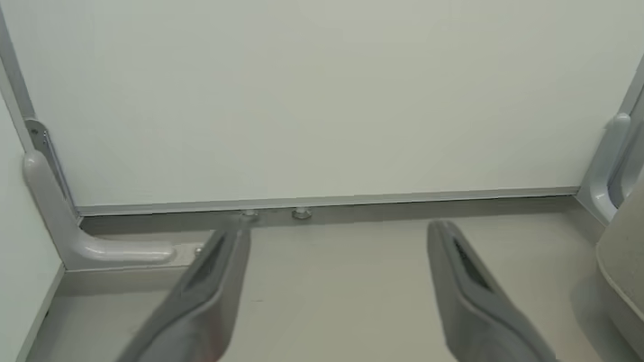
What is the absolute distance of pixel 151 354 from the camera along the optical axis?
0.070m

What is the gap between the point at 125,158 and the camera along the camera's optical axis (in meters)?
0.691

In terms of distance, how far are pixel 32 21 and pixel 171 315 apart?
639 mm

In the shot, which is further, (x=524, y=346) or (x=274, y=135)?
(x=274, y=135)

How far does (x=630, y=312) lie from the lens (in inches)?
22.33

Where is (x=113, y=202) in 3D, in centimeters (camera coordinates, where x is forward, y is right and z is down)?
(73.2, -35.0, 3.6)

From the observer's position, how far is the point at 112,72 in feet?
2.020

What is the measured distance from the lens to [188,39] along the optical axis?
0.609 meters

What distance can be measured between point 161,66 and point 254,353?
426mm

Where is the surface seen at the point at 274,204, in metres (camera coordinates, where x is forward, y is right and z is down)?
(0.786, -0.085, 0.043)

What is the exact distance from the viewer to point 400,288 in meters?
0.722

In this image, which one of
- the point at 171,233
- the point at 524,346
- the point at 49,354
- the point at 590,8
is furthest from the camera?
the point at 171,233

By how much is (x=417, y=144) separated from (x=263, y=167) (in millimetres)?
266

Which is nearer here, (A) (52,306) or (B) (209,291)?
(B) (209,291)

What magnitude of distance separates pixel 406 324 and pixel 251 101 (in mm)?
416

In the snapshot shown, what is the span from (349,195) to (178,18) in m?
0.399

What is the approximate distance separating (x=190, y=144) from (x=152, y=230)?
209 mm

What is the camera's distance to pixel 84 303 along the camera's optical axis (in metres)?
0.664

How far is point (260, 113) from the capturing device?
685mm

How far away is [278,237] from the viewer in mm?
812

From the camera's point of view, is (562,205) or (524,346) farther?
(562,205)

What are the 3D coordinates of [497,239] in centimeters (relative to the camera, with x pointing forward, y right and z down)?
(83.7, 33.9, 11.2)

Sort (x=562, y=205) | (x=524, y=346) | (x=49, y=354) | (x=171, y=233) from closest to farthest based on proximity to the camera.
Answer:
1. (x=524, y=346)
2. (x=49, y=354)
3. (x=171, y=233)
4. (x=562, y=205)
